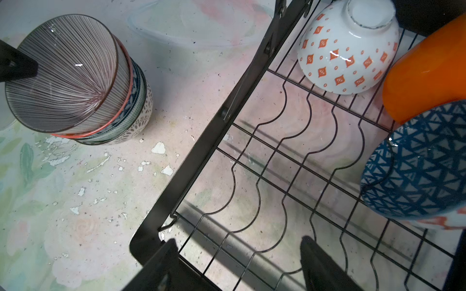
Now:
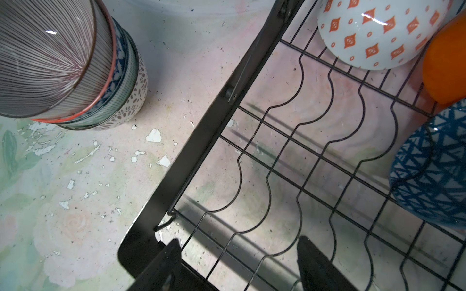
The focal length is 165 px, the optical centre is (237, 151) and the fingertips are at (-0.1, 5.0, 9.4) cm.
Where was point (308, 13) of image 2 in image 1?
[291, 47]
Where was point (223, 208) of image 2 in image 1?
[218, 210]
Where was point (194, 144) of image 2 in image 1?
[195, 155]
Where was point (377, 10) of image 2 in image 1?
[340, 50]
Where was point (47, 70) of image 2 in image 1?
[72, 97]
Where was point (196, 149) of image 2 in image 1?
[196, 159]
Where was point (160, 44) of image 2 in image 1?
[166, 70]
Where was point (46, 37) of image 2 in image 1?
[73, 71]
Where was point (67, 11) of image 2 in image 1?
[91, 49]
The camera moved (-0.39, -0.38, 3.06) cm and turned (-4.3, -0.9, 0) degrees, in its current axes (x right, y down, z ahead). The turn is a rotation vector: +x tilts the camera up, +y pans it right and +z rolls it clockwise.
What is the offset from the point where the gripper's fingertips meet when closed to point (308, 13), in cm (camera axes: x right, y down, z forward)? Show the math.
In image 1: (291, 47)
Lens distortion: small
Without the rotation = (291, 47) rotated by (4.3, 0.9, 0) degrees = (297, 28)
Shift in y = 28 − 13 = 15 px
Pixels from centre = 28 − 151 = -123 px
Depth = (focal length × move down − pixels from centre × move ahead) / shift = (165 × (-0.38) − (-123) × 3.06) / 15 = (-62.7 − (-376.38)) / 15 = 313.68 / 15 = 20.9 cm
Right of the camera ≈ 9.1 cm
Down from the camera ≈ -16.5 cm
From the fingertips = (right, down, depth) − fingertips = (9.1, -16.5, 20.9) − (-0.1, 5.0, 9.4) = (9.2, -21.5, 11.5) cm
Between the fingers? no
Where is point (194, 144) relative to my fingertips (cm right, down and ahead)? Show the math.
In image 1: (195, 155)
Lens distortion: small
Without the rotation = (195, 155) rotated by (4.3, 0.9, 0) degrees = (198, 143)
Shift in x = 198 − 194 = 4 px, too small to triangulate
Estimated depth ≈ 14.9 cm
Right of the camera = (x − centre x) × depth / focal length = (194 − 237) × 14.9 / 165 = -3.9 cm
Down from the camera = (y − centre y) × depth / focal length = (144 − 151) × 14.9 / 165 = -0.6 cm
From the fingertips = (right, down, depth) − fingertips = (-3.9, -0.6, 14.9) − (-0.1, 5.0, 9.4) = (-3.8, -5.6, 5.5) cm
Between the fingers? no
